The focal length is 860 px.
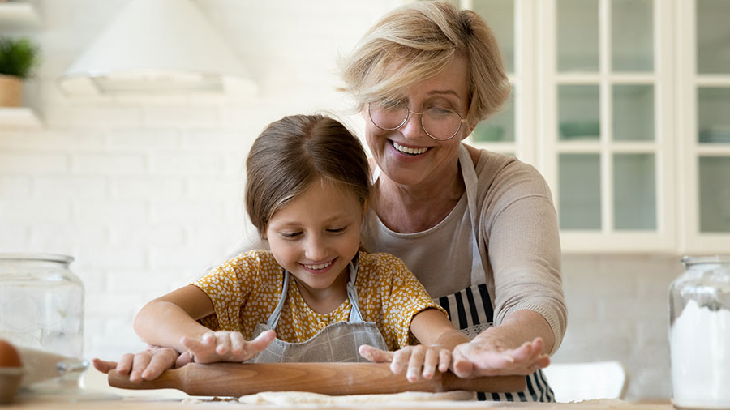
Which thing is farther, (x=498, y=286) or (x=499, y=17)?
(x=499, y=17)

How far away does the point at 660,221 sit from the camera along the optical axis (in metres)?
3.31

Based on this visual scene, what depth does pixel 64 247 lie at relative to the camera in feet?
11.8

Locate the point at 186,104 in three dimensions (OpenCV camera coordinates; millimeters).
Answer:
(-766, -433, 3678)

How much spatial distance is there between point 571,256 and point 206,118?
1672 mm

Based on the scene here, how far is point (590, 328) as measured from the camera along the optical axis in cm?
368

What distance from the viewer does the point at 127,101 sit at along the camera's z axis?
3666 millimetres

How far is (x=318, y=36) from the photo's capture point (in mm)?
3743

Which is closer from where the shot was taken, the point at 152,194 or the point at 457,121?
the point at 457,121

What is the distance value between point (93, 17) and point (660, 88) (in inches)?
93.1

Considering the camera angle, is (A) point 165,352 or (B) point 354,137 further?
(B) point 354,137

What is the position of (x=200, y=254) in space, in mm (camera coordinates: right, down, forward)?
(-695, 211, 3638)

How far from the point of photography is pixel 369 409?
95cm

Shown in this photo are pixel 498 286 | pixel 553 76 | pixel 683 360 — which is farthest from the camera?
pixel 553 76

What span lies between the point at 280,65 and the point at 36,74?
3.39 ft

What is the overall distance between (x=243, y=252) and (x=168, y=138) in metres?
2.03

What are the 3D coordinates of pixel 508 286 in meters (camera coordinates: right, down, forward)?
(0.25, 0.14, 1.51)

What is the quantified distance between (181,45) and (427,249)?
1721 mm

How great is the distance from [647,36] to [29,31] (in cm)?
256

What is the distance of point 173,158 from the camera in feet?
12.0

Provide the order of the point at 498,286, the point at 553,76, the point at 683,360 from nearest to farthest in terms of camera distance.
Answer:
the point at 683,360 < the point at 498,286 < the point at 553,76

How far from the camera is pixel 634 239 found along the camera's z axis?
10.8 ft

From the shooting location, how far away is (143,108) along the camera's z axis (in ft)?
12.0
